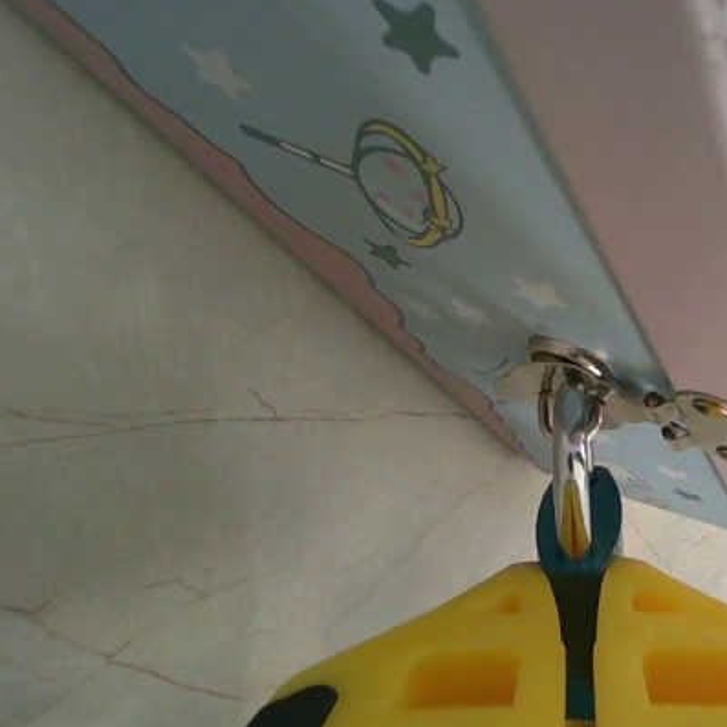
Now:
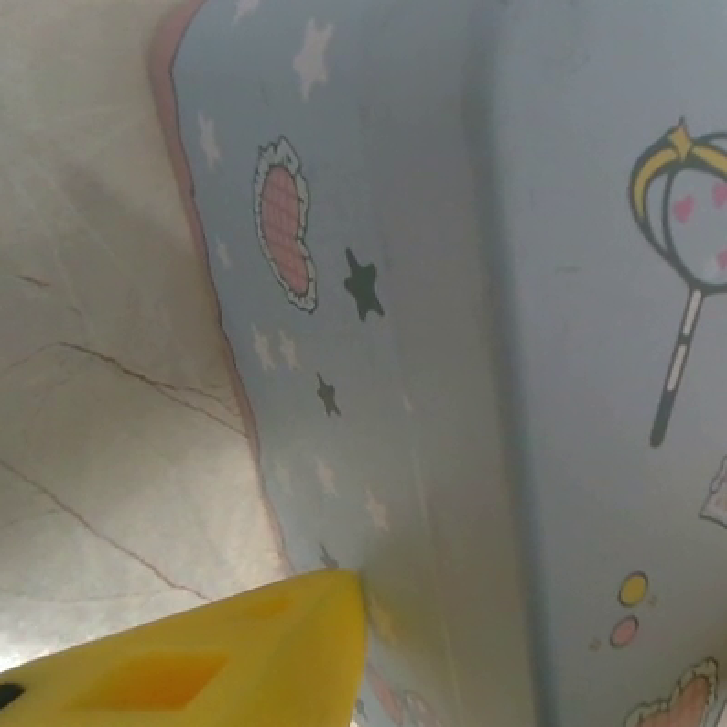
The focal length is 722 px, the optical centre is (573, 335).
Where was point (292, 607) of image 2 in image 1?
on the gripper
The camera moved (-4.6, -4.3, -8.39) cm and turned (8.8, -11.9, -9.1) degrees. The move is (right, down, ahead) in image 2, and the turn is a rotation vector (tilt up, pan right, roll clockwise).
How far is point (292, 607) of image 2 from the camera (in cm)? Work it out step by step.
Same point in image 1: it moves with the camera, so can't triangulate
Depth by eye ≈ 7.9 cm
